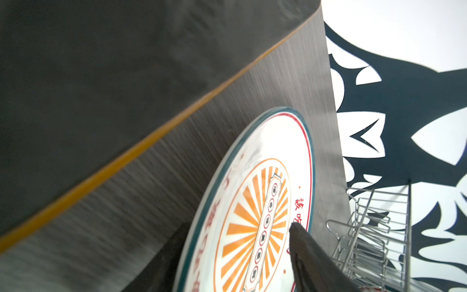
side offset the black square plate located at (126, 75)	3.1 cm to the left.
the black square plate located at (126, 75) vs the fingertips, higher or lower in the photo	Higher.
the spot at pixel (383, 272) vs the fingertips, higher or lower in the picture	Lower.
